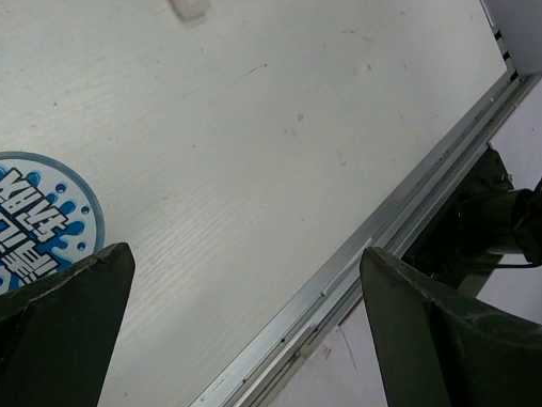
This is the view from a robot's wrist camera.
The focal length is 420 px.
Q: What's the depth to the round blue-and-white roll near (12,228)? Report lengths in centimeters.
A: 15.8cm
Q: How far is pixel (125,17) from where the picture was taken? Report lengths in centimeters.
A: 26.0cm
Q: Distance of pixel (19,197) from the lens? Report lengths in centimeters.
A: 16.1cm
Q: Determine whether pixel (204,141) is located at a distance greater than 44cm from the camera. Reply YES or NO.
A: NO
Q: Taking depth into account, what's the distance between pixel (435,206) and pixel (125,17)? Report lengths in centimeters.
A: 32.6cm
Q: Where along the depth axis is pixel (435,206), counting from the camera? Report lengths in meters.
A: 0.422m
